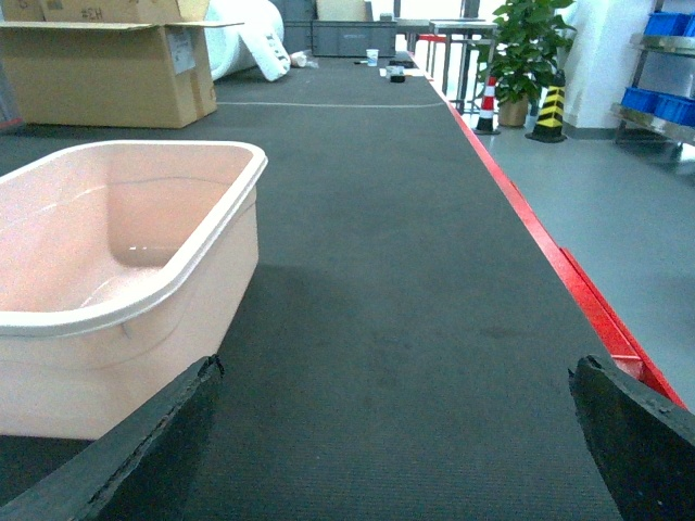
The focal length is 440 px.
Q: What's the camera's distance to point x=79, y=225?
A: 48.7 centimetres.
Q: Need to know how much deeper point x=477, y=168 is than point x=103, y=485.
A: 85.6 centimetres.
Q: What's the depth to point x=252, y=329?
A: 45.1 centimetres.
